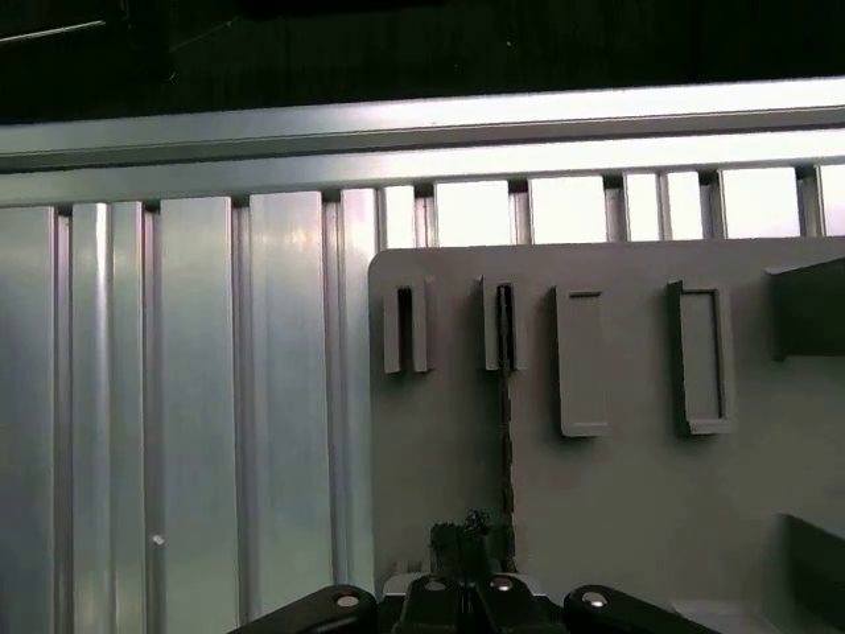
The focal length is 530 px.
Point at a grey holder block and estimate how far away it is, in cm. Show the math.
Pixel: (700, 309)
Endpoints: (697, 285), (707, 433)
Size in pixels = √((707 - 697)² + (433 - 285)²) = 148 px
Real size ≈ 5.5 cm
Depth = focal length × real size / size in pixels = 530 × 5.5 / 148 = 19.7 cm
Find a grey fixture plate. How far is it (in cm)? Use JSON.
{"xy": [658, 507], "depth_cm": 20.3}
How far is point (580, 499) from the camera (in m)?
0.205
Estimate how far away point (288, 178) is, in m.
0.222
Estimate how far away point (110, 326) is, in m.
0.224
